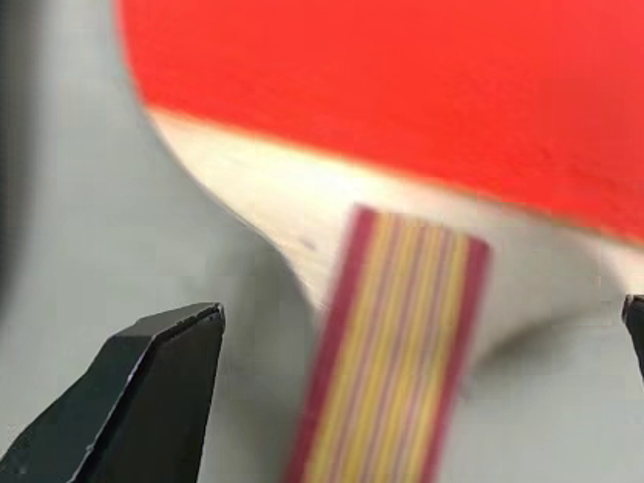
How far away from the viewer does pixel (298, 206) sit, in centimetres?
11.3 centimetres
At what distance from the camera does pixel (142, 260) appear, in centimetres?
12.1 centimetres
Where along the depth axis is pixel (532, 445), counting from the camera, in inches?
4.2 inches
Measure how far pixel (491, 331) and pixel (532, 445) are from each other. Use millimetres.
21 millimetres
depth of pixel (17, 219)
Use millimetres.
124 millimetres
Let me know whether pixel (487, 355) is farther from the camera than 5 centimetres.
Yes
